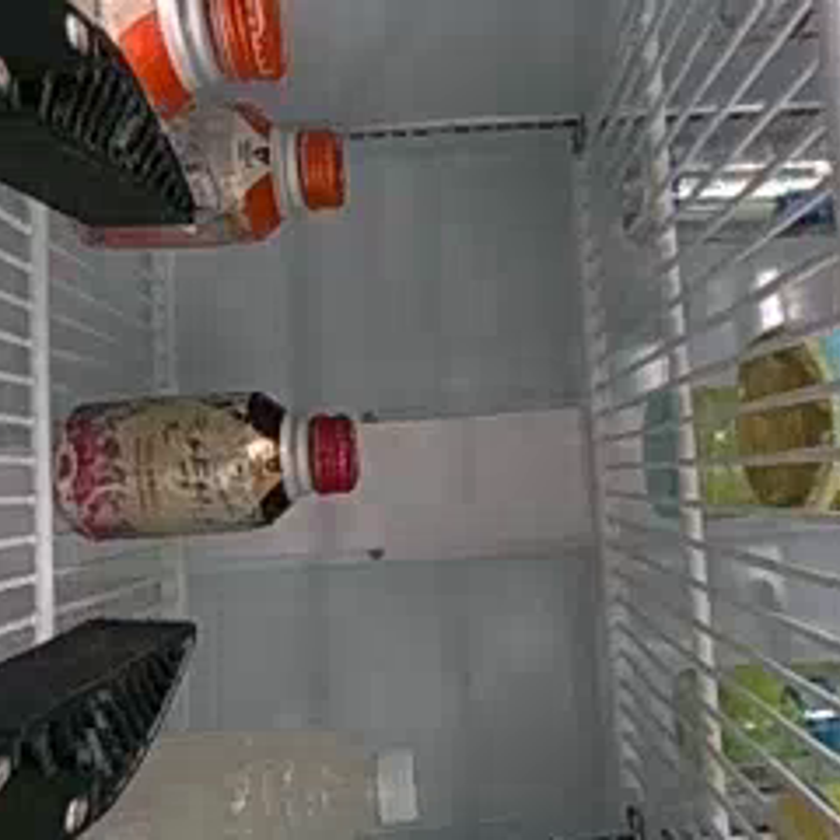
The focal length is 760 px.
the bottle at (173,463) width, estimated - 59 mm
